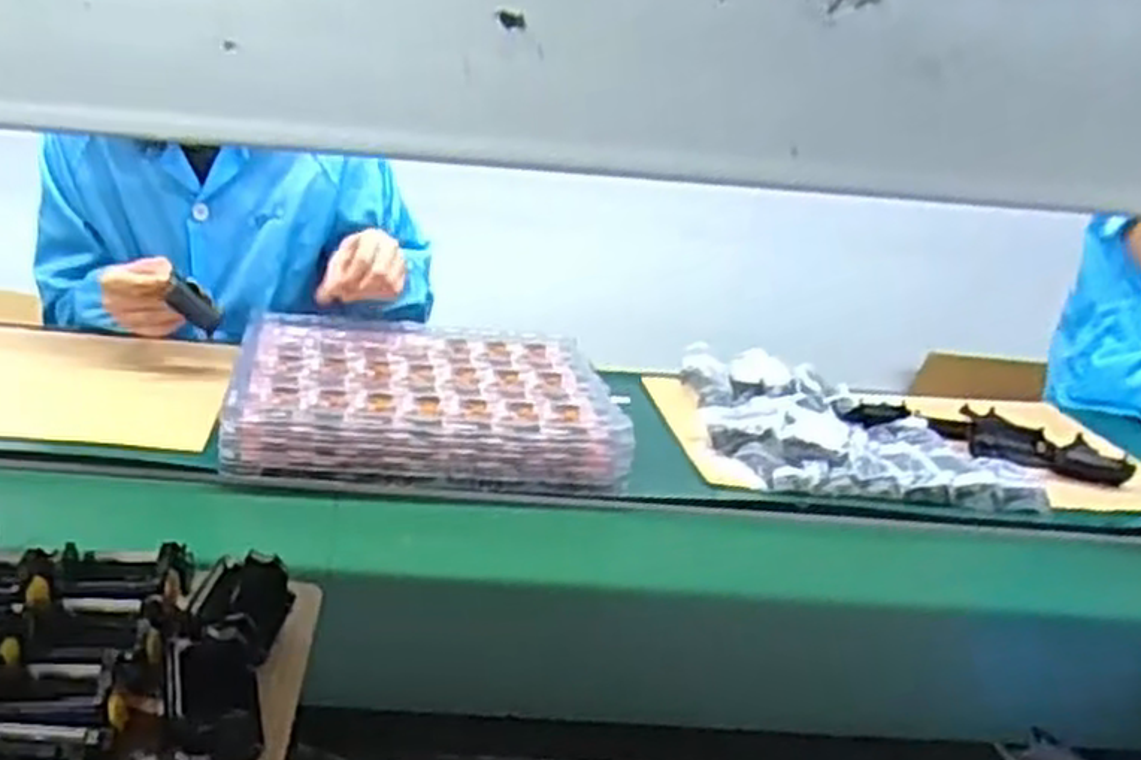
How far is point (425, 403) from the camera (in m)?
1.054
